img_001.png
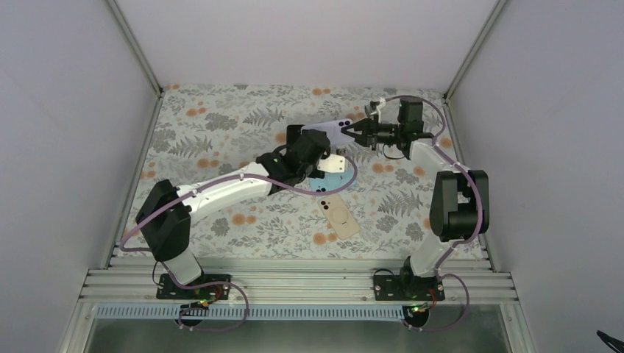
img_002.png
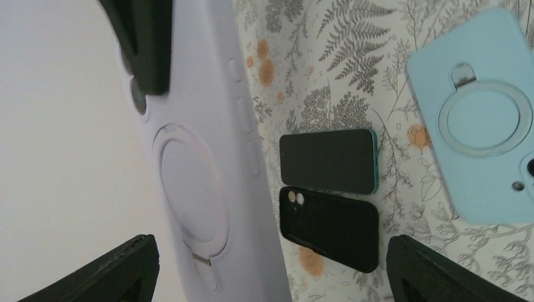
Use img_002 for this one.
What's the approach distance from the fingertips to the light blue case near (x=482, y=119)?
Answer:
~4.8 inches.
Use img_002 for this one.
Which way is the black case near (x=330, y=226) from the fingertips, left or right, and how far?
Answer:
Right 2.8 inches.
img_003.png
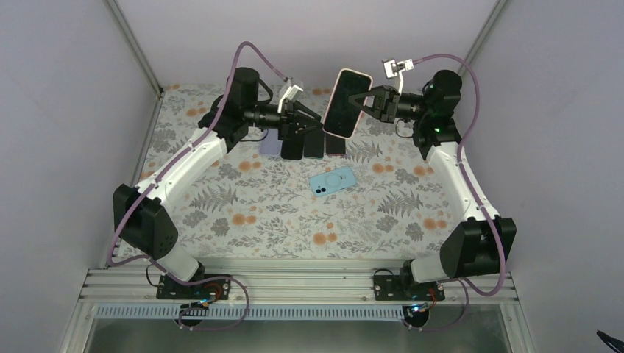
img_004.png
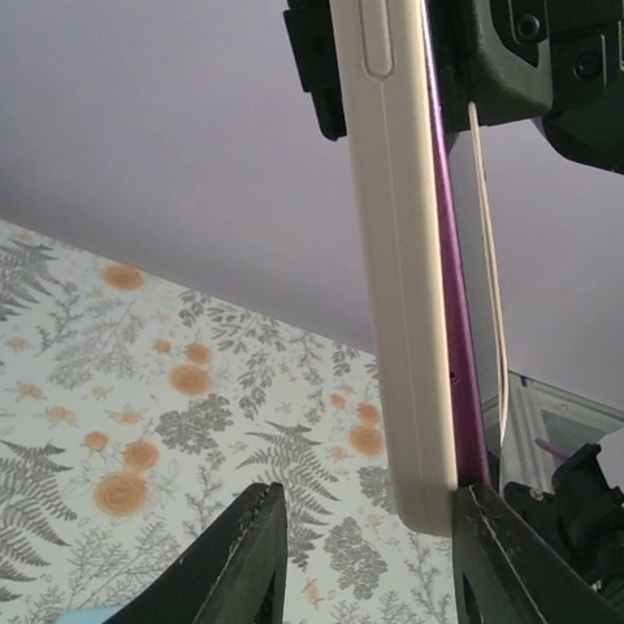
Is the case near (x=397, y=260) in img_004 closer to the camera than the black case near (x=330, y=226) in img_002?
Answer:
Yep.
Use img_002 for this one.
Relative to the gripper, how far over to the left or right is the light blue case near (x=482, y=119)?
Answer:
Right 6.1 inches.
